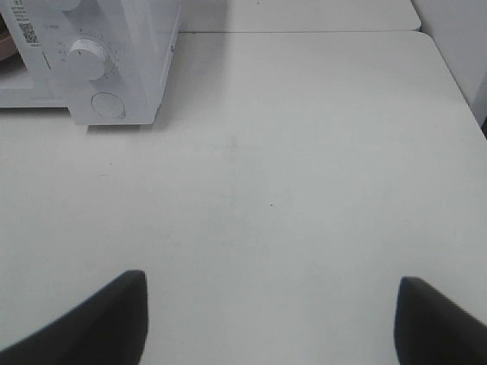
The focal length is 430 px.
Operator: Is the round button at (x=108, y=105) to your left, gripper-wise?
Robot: yes
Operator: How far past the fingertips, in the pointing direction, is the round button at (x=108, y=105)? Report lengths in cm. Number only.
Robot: 38
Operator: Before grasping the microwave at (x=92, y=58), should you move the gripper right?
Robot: no
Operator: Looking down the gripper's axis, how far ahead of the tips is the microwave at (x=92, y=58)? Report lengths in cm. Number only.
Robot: 34
